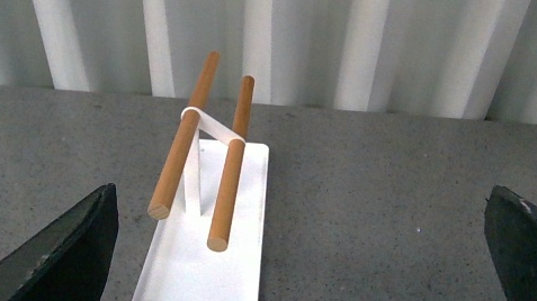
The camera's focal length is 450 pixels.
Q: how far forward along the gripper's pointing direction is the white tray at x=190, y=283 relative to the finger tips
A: About 195 millimetres
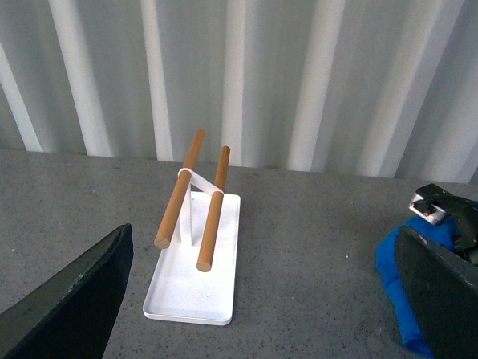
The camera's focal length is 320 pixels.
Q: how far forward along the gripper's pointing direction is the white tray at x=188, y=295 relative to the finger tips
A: About 194 millimetres
